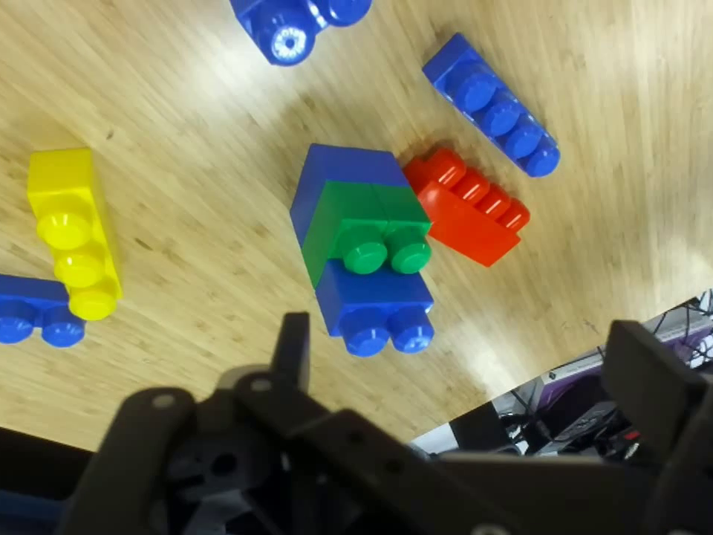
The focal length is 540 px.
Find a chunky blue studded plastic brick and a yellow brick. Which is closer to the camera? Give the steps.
Chunky blue studded plastic brick: at (378, 303), depth ≈ 32.9 cm
Yellow brick: at (64, 194), depth ≈ 29.4 cm
Depths: 29.4 < 32.9
Closer to the camera: yellow brick
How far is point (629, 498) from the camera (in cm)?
8.8
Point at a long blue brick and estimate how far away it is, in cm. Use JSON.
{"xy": [335, 164], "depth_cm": 35.8}
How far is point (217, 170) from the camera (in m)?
0.359
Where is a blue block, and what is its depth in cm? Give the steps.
Position in the image: (463, 79)
Opposite edges: (476, 126), (513, 94)
Size in the image = √((513 − 476)² + (126 − 94)²) = 49 px
True size ≈ 3.1 cm
Distance = focal length × true size / size in the image = 540 × 3.1 / 49 = 34.2 cm
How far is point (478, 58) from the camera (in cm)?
33.3
